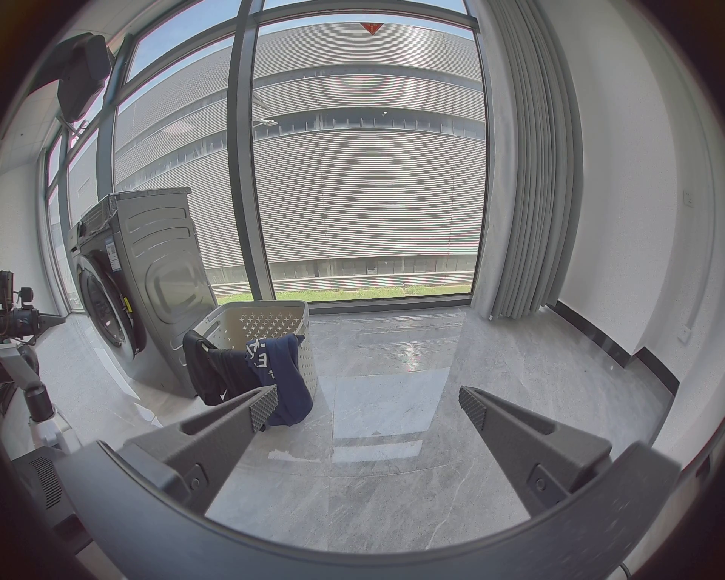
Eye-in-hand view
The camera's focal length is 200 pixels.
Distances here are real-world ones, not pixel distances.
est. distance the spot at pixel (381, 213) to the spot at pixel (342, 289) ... 55.0 centimetres.
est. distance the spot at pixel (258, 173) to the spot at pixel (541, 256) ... 175.2 centimetres.
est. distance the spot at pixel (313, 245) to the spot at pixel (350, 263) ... 25.6 centimetres.
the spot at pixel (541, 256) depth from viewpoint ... 91.9 centimetres.
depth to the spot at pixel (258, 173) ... 96.5 centimetres.
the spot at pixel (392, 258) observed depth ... 124.1 centimetres.
